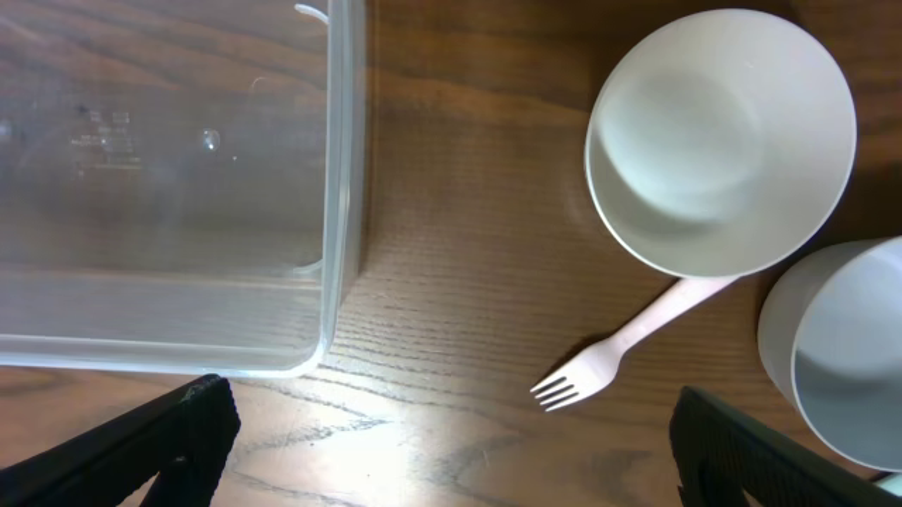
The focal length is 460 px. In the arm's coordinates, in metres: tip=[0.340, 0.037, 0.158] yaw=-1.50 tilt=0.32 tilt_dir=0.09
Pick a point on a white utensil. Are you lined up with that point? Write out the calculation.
White utensil: pixel (587, 373)
Where the gripper would land: (450, 278)
Error right in the image ≈ 0.078 m
Error up in the image ≈ -0.053 m
Image right, in the arm's axes = (cos(yaw), sin(yaw)) = (cos(-1.50), sin(-1.50)) = (0.071, -0.997)
Image up, in the arm's axes = (-sin(yaw), cos(yaw)) = (0.997, 0.071)
Move = error right * image right + error up * image up = 0.078 * (0.071, -0.997) + (-0.053) * (0.997, 0.071) = (-0.047, -0.082) m
Goal = tip + move = (0.340, 0.037) + (-0.047, -0.082) = (0.293, -0.045) m
Distance to move = sqrt((-0.047)^2 + (-0.082)^2) = 0.095 m
Lined up (within 0.02 m)? 0.095 >= 0.02, so no
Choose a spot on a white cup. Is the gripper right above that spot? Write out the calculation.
White cup: pixel (832, 311)
Where the gripper would land: (450, 278)
Error right in the image ≈ 0.220 m
Error up in the image ≈ -0.018 m
Image right, in the arm's axes = (cos(yaw), sin(yaw)) = (cos(-1.50), sin(-1.50)) = (0.071, -0.997)
Image up, in the arm's axes = (-sin(yaw), cos(yaw)) = (0.997, 0.071)
Move = error right * image right + error up * image up = 0.220 * (0.071, -0.997) + (-0.018) * (0.997, 0.071) = (-0.002, -0.221) m
Goal = tip + move = (0.340, 0.037) + (-0.002, -0.221) = (0.338, -0.184) m
Distance to move = sqrt((-0.002)^2 + (-0.221)^2) = 0.221 m
Lined up (within 0.02 m)? 0.221 >= 0.02, so no
